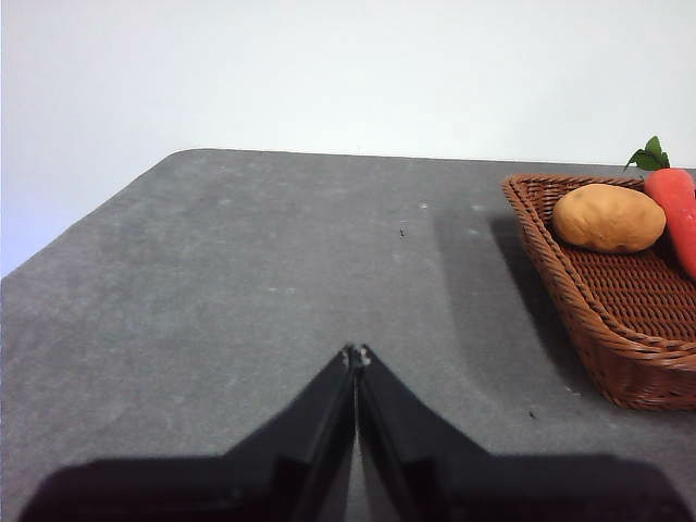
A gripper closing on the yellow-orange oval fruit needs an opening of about 0.060 m.
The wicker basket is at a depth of 0.378 m.
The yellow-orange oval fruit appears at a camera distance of 0.432 m.
